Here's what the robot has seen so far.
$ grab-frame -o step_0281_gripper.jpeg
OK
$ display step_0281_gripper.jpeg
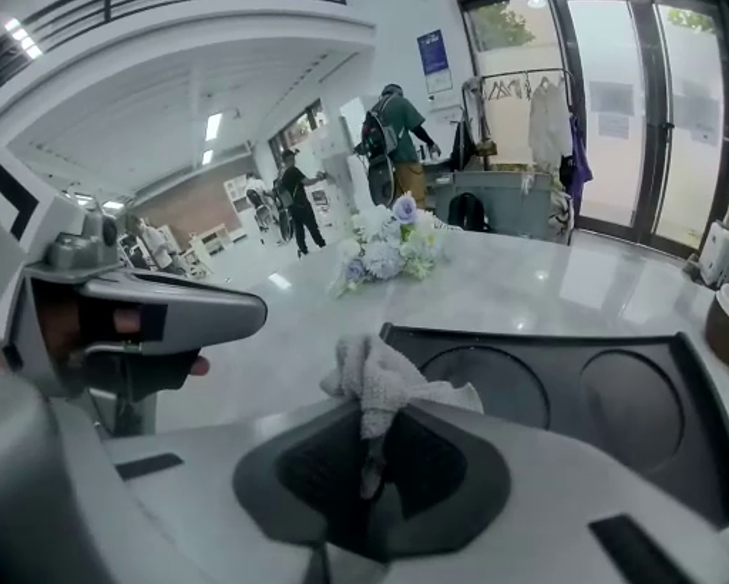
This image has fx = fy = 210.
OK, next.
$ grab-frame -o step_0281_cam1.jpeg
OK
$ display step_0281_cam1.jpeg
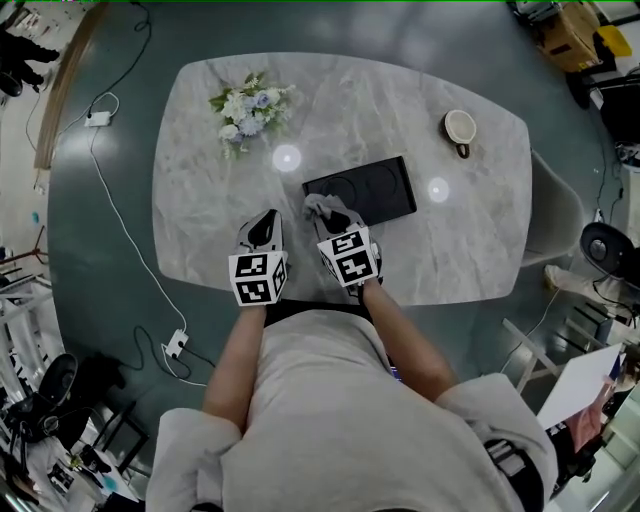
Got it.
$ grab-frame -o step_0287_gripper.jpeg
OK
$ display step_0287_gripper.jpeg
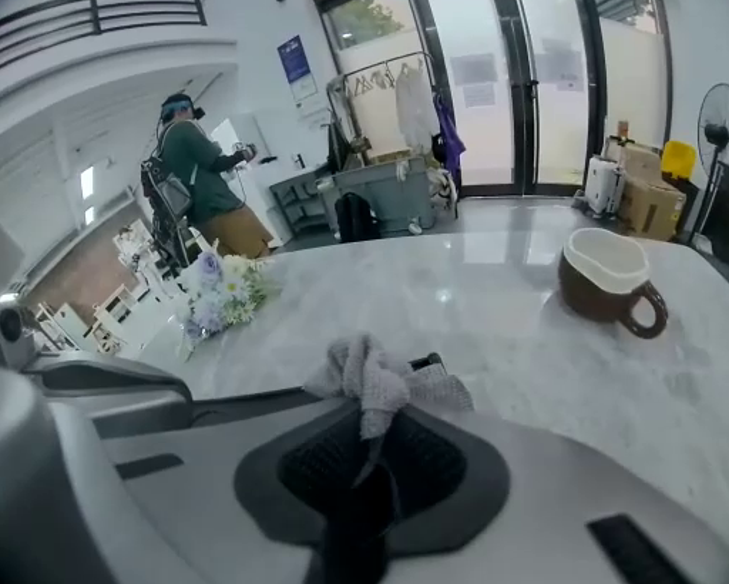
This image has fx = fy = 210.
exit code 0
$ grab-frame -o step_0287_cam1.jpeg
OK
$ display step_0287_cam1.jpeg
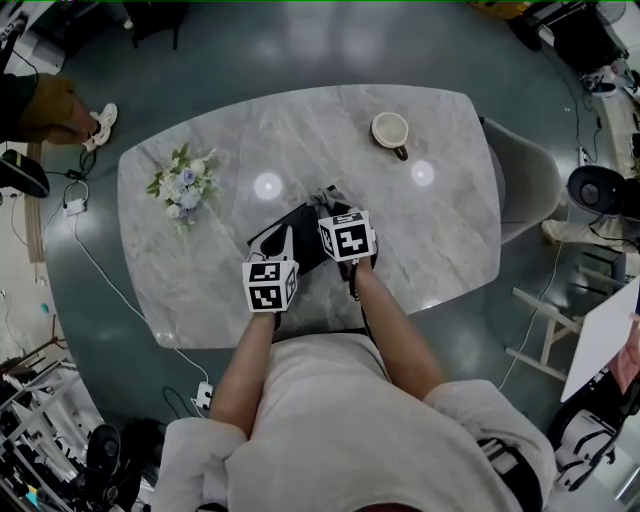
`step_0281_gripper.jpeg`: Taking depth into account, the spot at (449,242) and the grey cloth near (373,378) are 40.2 centimeters apart.
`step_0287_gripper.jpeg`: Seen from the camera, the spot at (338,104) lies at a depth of 171.5 centimeters.
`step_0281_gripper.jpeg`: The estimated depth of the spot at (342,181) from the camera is 290.7 centimeters.
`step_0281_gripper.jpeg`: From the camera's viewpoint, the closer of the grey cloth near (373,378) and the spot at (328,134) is the grey cloth near (373,378).
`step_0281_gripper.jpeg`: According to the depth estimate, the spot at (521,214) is 147.9 centimeters from the camera.
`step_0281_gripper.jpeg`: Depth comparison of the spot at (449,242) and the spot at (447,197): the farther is the spot at (447,197).
